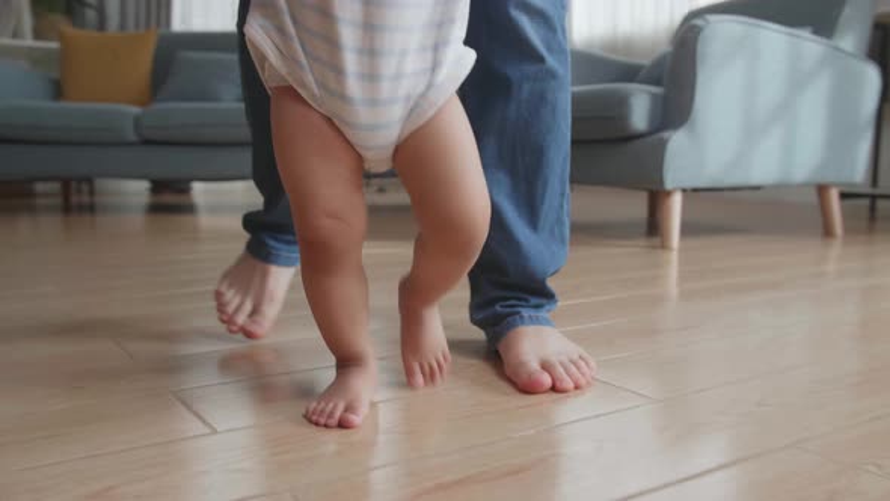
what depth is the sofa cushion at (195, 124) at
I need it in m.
4.83 m.
